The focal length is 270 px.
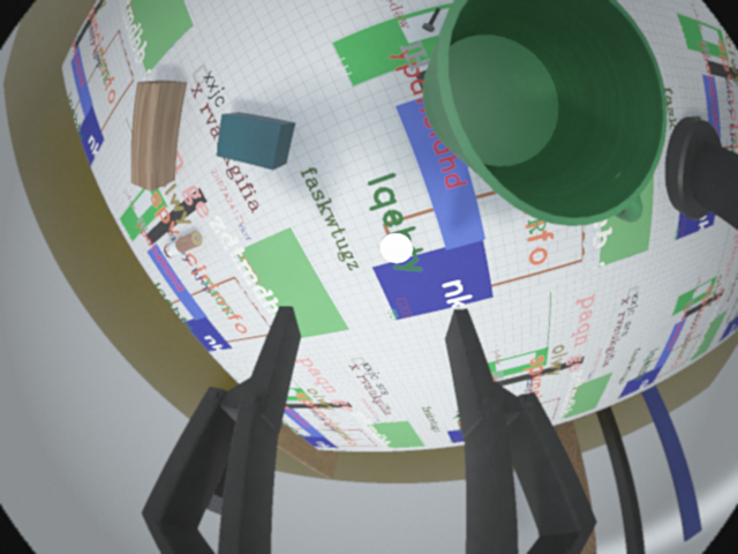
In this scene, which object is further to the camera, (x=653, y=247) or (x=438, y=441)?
(x=438, y=441)

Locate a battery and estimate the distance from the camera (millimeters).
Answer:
(183, 244), 199 millimeters

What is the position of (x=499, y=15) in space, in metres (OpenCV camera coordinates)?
(0.058, -0.117, 0.069)

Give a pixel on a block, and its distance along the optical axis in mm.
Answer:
[255,140], 137 mm

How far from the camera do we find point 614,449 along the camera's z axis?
4.080 feet

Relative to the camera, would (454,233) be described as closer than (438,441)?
Yes

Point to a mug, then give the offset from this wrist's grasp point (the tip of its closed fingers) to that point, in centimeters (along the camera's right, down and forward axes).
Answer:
[550, 104], offset (10.8, -12.7, -1.1)

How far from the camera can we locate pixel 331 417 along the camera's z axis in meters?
0.356

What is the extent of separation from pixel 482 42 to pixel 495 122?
51 millimetres

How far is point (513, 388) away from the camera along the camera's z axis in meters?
0.266

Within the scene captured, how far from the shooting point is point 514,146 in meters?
0.134

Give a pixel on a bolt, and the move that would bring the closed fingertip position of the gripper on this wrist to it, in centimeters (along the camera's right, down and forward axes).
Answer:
[431, 21], offset (3.3, -16.5, -2.4)

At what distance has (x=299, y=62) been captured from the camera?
12.6 cm

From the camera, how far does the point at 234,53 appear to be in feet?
0.398

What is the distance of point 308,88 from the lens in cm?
13.5

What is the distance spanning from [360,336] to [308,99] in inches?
7.84

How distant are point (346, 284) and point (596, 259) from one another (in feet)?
0.695

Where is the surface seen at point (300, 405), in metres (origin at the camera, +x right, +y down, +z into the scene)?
(-0.099, 0.186, 0.350)

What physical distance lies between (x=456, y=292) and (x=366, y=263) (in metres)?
0.074

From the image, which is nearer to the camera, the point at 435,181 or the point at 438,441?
the point at 435,181

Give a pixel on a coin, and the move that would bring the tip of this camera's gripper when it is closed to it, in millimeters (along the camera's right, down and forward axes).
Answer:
(396, 247), offset (17, -43, 64)

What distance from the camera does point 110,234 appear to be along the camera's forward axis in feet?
4.621
